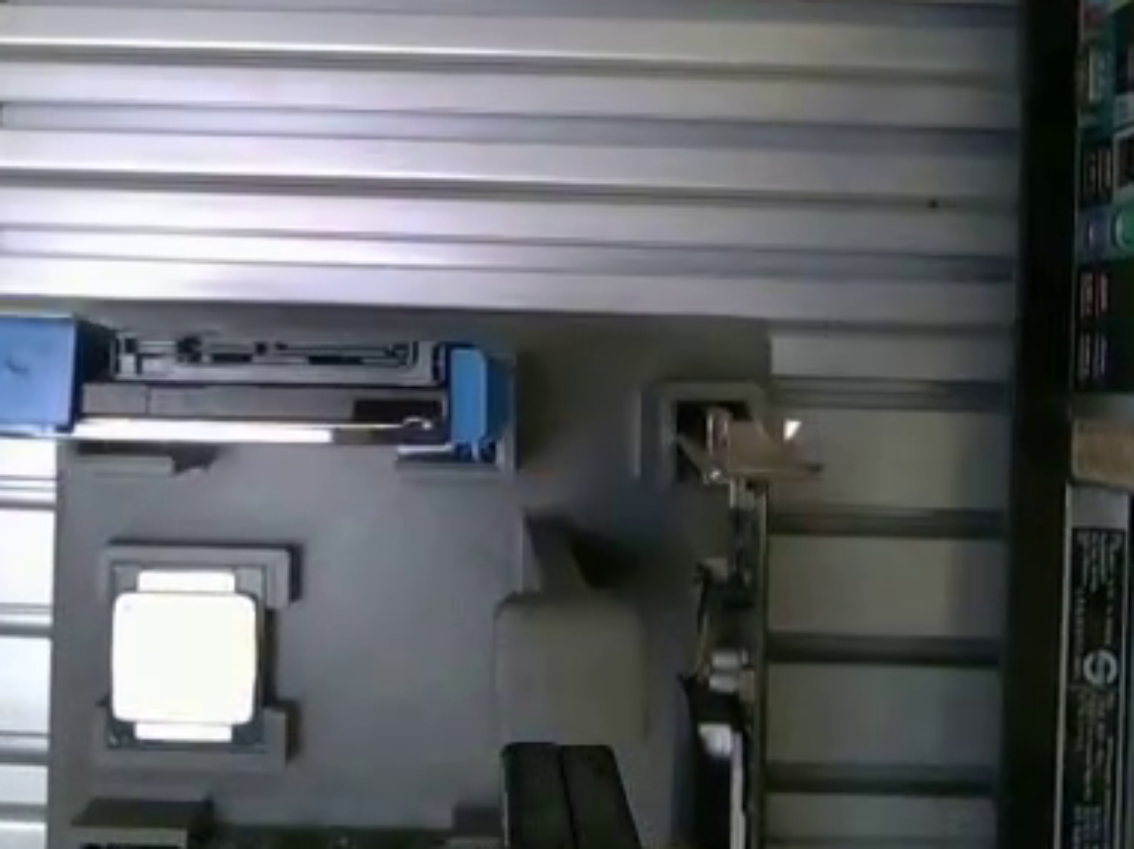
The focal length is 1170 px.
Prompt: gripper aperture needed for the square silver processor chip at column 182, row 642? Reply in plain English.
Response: The estimated width of the square silver processor chip at column 182, row 642 is 4.4 centimeters.

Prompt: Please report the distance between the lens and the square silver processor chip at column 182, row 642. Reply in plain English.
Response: The square silver processor chip at column 182, row 642 is at a depth of 34.0 centimeters.

